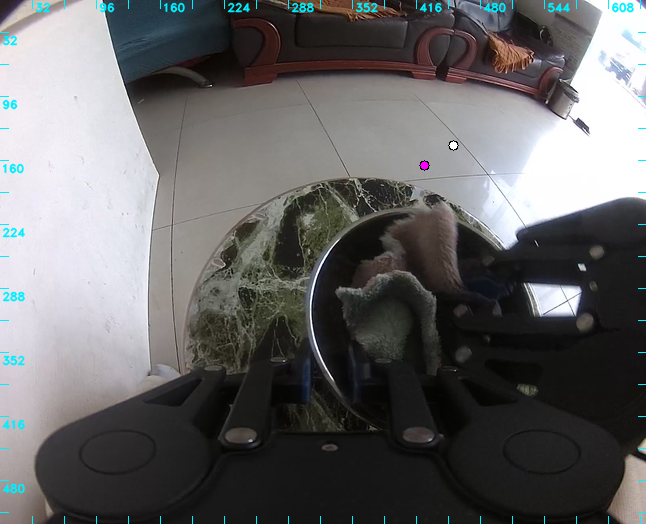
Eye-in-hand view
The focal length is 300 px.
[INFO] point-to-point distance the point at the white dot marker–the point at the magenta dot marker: 0.271 m
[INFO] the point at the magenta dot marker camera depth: 1.101 m
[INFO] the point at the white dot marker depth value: 1.204 m
